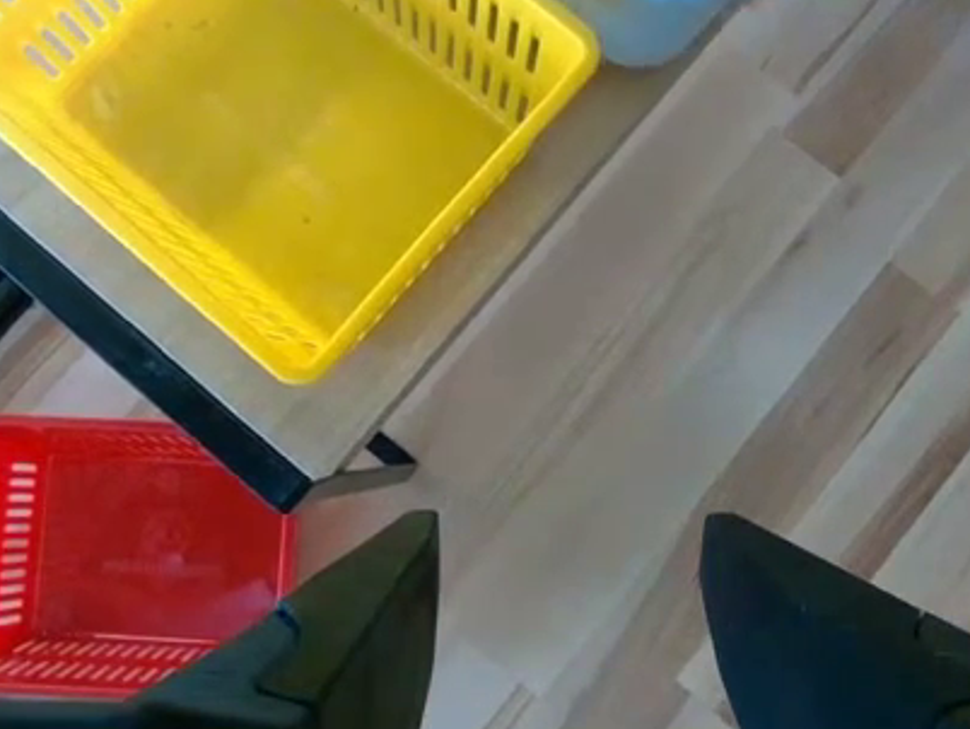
**sideways and vertical correction to aim the gripper at the red basket at (100,553)? Reply in plain English.**
It needs 0.213 m left and 0.137 m down.

**Along the tool's pointing axis, how far past the tip is the red basket at (100,553)? Reply in plain English.**
Still 0.235 m.

